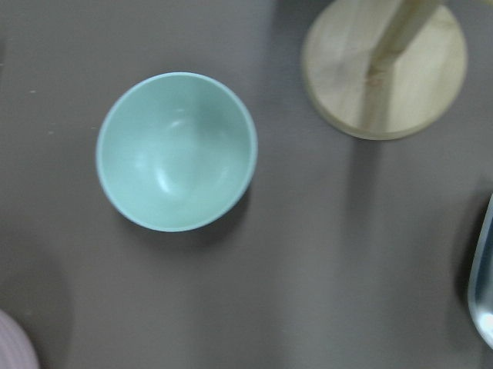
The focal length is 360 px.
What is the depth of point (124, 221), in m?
0.356
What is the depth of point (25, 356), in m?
0.298
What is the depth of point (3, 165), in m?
0.374
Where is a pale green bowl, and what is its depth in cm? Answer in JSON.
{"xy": [177, 147], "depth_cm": 34.9}
